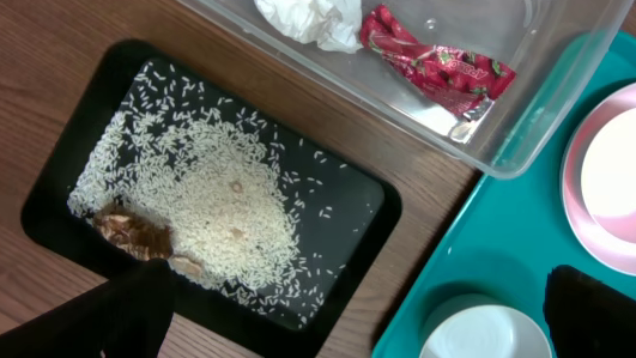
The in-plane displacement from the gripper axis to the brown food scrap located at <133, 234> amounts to 19 centimetres to the left and 14 centimetres down.
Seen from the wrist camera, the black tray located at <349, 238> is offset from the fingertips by 1 centimetre to the left.
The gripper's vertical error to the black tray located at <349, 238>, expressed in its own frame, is 17 centimetres down.
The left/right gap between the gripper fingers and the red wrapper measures 8 centimetres to the right.
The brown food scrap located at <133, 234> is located 31 centimetres from the end effector's fingertips.
